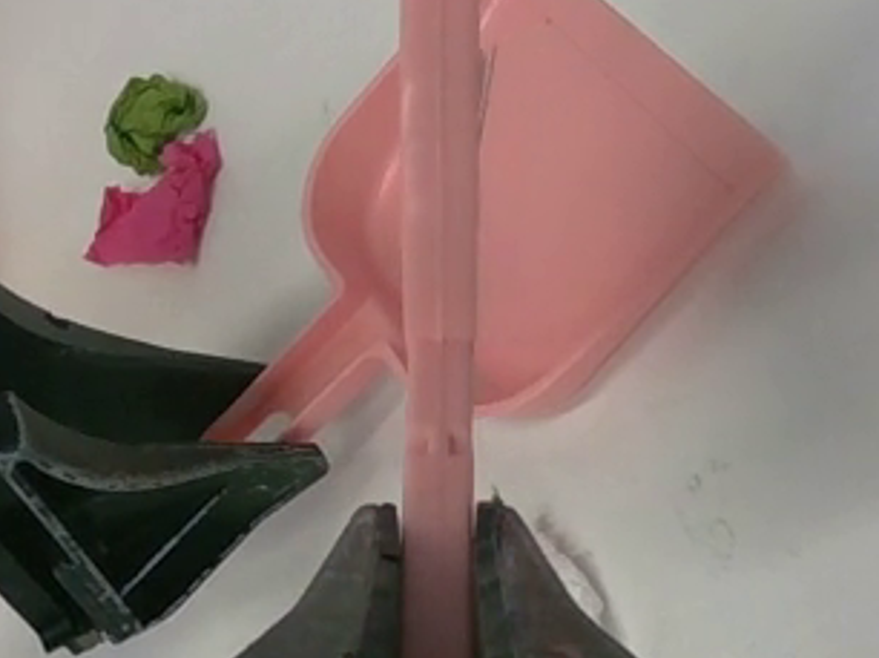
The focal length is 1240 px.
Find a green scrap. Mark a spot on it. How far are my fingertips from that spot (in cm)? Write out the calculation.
Where the fingertips would meet: at (441, 530), depth ≈ 14.9 cm
Green scrap: at (150, 119), depth ≈ 52.9 cm
Ahead = object depth − fingertip depth = 52.9 − 14.9 = 38.0 cm
Right of the fingertips ≈ -12.8 cm
Down from the fingertips ≈ -13.0 cm
Distance = √(ahead² + right² + down²) = √(38.0² + (-12.8)² + (-13.0)²) = 42.2 cm
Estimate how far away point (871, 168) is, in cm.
33.1
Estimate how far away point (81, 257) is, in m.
0.579
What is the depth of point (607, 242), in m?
0.383
